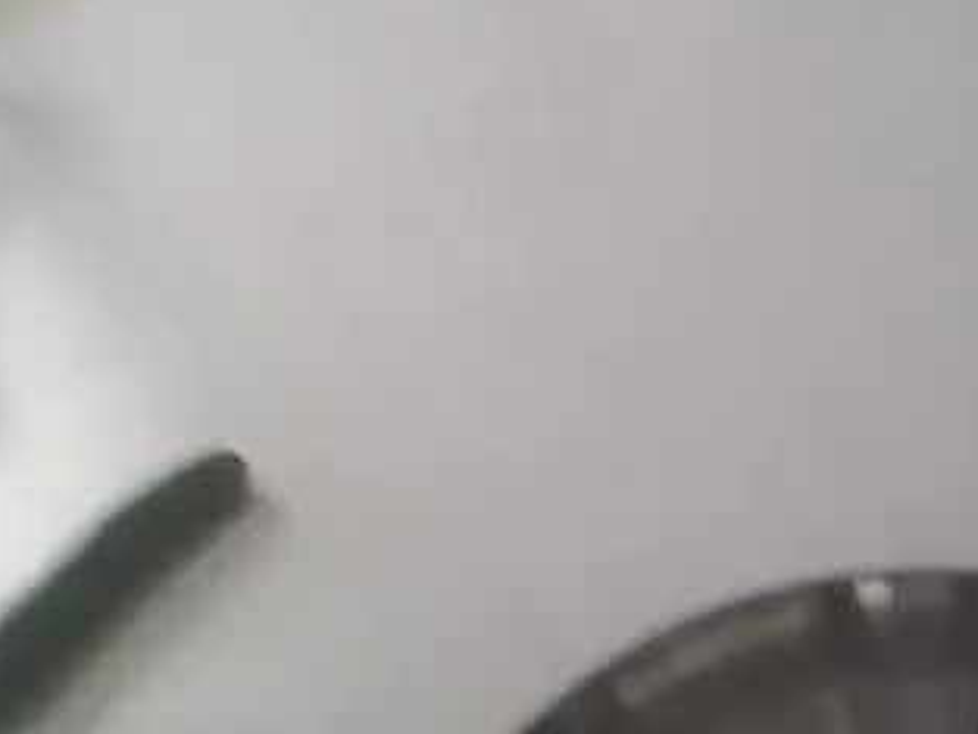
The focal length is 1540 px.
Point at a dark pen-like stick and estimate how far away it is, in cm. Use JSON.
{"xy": [89, 619], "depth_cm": 54.5}
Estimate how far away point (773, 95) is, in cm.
70.1
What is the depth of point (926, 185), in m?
0.616
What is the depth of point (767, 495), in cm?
51.1
